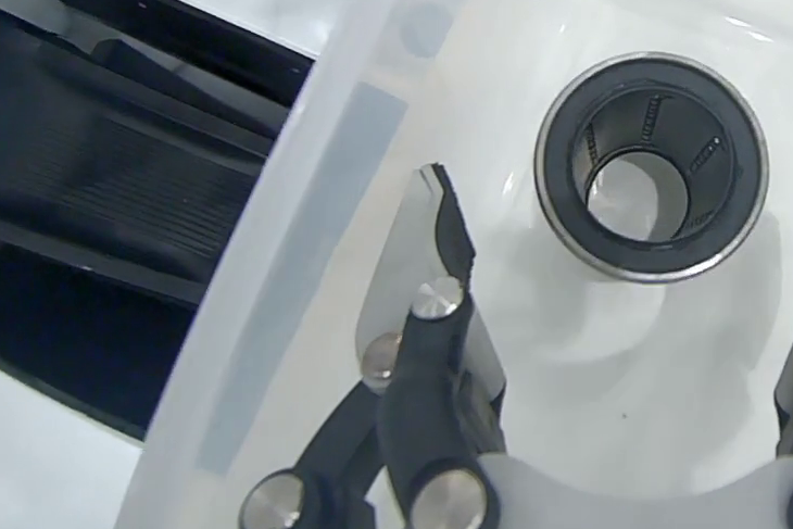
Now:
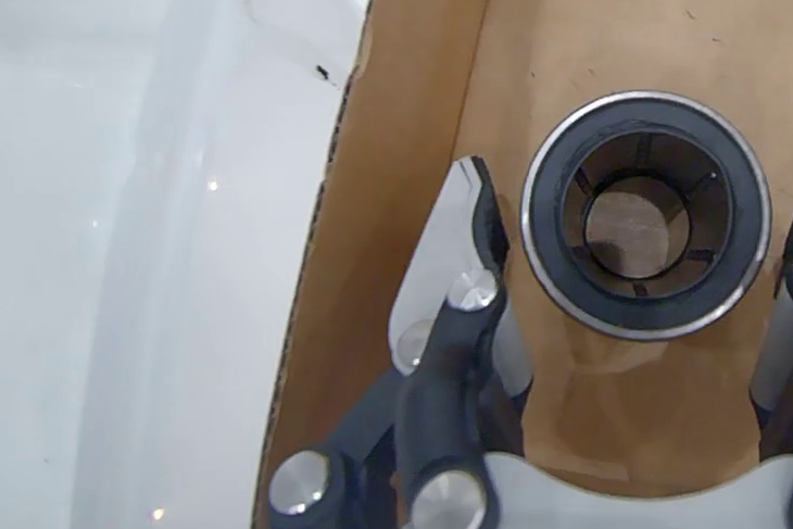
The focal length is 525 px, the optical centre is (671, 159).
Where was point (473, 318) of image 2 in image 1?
on the gripper
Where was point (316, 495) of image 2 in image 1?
on the gripper
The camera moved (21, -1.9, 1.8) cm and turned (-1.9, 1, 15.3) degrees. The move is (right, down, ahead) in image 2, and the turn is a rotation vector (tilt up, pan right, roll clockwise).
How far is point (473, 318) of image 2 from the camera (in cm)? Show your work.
Same point in image 1: it moves with the camera, so can't triangulate
Depth by eye ≈ 8.5 cm
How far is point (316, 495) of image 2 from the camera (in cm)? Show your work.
Same point in image 1: it moves with the camera, so can't triangulate
Depth by eye ≈ 6.7 cm
